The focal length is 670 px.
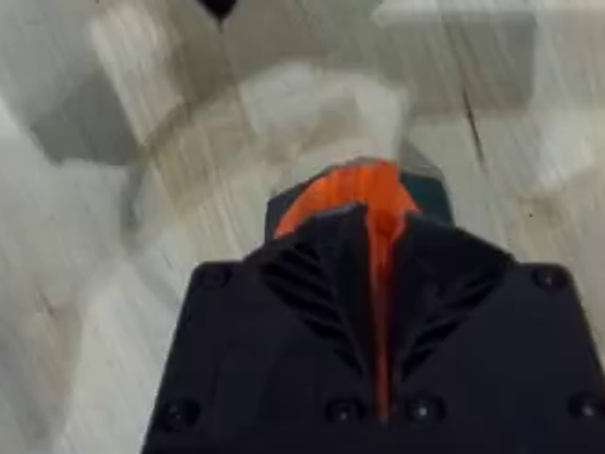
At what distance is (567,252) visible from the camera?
28.8 centimetres

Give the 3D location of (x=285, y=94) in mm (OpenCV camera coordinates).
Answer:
(-7, -56, 285)

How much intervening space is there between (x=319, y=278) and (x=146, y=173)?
0.512ft

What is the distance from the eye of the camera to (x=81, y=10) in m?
0.286

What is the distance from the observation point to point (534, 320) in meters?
0.146

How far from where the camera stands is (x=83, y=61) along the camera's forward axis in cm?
29.3

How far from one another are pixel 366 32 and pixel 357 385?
0.583 feet

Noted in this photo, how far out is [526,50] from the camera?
0.870 feet

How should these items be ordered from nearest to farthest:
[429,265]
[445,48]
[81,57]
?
1. [429,265]
2. [445,48]
3. [81,57]

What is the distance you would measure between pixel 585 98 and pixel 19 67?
24.0 cm

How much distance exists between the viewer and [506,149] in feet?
0.913

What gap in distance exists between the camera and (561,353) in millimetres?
137

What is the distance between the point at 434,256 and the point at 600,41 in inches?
5.82

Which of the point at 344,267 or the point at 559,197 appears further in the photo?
the point at 559,197

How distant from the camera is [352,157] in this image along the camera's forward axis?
289 mm

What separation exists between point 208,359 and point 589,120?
0.201 metres

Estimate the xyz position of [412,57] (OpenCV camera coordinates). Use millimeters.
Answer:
(46, -70, 273)

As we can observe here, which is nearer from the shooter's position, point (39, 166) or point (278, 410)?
point (278, 410)

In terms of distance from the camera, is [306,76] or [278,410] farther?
[306,76]

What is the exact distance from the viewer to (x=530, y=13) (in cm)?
26.1

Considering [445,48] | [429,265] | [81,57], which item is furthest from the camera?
[81,57]

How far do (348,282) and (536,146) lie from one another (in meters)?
0.147

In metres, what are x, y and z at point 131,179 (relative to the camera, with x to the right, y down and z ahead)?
(-0.074, -0.022, 0.306)
